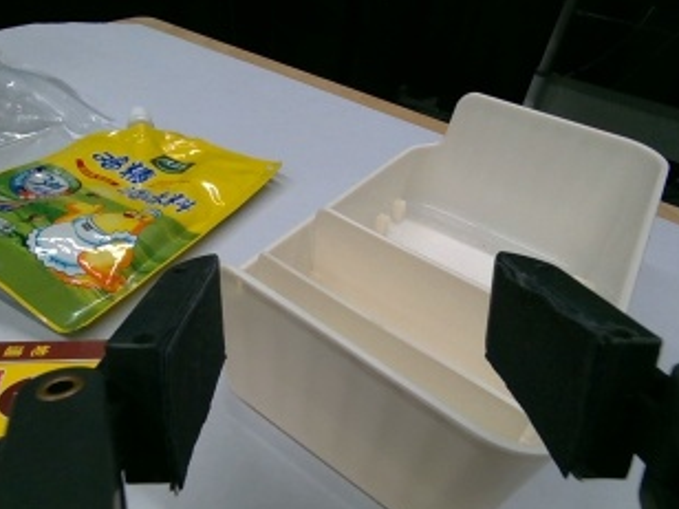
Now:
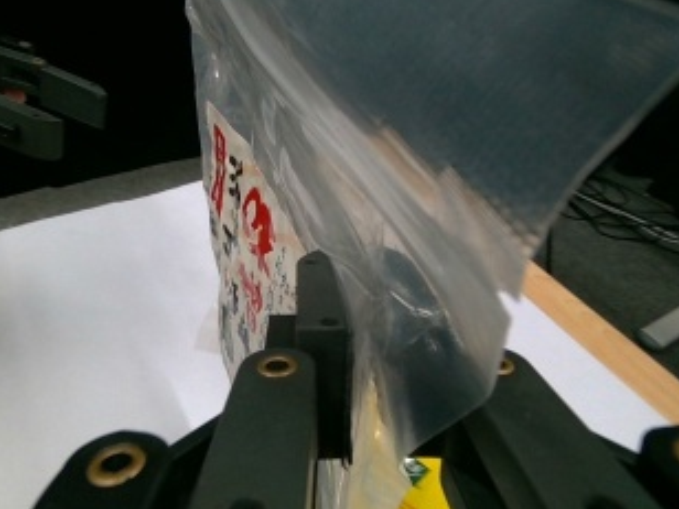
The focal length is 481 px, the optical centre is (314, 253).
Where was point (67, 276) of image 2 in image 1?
out of view
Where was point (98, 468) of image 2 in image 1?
on the gripper
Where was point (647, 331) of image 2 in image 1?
hidden
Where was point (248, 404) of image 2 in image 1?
on the gripper
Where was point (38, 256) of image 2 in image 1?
out of view
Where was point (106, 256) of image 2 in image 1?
out of view
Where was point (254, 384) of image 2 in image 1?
on the gripper
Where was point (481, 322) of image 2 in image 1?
moved
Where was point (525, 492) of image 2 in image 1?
on the gripper
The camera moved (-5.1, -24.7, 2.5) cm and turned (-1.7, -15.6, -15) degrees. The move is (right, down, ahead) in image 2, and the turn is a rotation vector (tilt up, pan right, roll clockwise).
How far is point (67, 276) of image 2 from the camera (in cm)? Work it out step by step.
Same point in image 1: out of view, so can't triangulate
Depth ≈ 45.0 cm
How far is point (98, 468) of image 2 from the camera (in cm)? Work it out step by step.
Same point in image 1: it moves with the camera, so can't triangulate
Depth ≈ 5.5 cm
